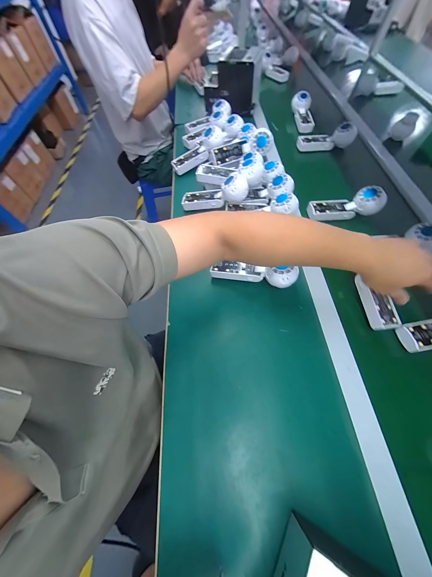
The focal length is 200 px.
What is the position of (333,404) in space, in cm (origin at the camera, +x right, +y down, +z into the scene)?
(19.8, 19.5, 34.1)

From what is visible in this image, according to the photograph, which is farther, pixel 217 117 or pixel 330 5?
pixel 330 5

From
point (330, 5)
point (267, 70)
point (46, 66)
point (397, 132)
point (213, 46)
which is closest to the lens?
point (397, 132)

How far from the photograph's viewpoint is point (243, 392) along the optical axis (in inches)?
15.61

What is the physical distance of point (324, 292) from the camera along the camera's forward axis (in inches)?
15.92

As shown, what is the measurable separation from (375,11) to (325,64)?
515 mm

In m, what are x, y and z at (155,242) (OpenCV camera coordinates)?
(-0.069, -0.053, 0.232)

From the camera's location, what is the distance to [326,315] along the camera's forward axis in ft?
1.27

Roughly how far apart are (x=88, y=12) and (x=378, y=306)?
106.1cm

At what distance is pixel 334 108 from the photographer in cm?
119.4

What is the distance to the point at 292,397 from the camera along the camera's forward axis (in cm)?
37.1

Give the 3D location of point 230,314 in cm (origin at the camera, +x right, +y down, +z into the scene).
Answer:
(3.2, 5.5, 43.6)

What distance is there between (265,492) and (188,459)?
0.13 meters

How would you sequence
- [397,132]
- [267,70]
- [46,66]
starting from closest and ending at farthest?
1. [397,132]
2. [267,70]
3. [46,66]

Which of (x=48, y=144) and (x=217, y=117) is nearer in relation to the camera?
(x=217, y=117)

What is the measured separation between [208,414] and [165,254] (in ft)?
1.03

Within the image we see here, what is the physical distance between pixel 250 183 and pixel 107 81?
0.61 meters

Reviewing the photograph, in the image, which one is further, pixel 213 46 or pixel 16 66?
pixel 16 66

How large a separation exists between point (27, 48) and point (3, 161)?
93.5cm

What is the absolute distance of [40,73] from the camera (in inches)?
62.22

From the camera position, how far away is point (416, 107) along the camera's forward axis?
84.0 centimetres

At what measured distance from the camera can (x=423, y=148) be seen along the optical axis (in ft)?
2.72

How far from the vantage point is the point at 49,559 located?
0.19 meters
